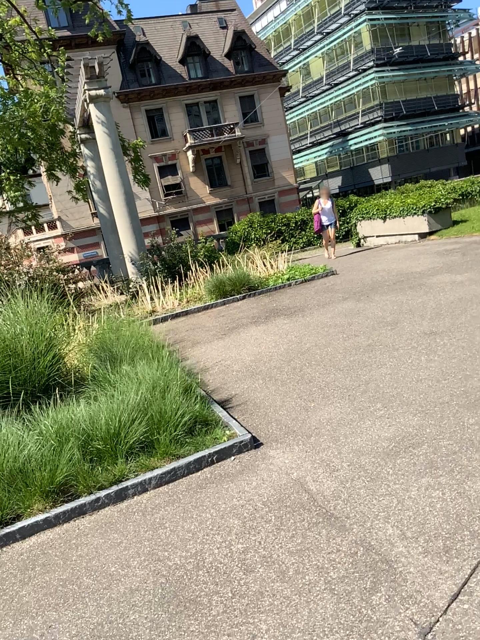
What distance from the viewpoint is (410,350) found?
443 cm

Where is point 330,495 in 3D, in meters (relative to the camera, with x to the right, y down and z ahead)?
(0.45, 0.89, 2.59)

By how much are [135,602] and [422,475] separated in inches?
56.1

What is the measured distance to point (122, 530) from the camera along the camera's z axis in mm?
2723

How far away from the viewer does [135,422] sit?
3.39 metres

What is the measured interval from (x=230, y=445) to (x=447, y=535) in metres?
1.50

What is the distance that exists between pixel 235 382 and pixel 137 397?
1198mm

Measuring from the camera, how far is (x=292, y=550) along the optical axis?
88.4 inches

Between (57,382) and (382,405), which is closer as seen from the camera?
(382,405)

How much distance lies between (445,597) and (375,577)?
0.26 metres

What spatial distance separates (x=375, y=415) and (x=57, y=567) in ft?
6.59

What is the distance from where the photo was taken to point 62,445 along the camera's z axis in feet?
10.6

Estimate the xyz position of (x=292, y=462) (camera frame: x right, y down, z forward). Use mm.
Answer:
(306, 853, 3014)

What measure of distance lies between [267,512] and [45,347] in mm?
2822

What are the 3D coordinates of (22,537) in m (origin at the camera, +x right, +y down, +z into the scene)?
(-1.17, 1.22, 2.86)

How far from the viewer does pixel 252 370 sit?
472 centimetres

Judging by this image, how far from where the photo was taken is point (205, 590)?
214cm

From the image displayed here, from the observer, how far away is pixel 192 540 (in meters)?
2.50

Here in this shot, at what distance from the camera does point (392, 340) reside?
4.80 meters
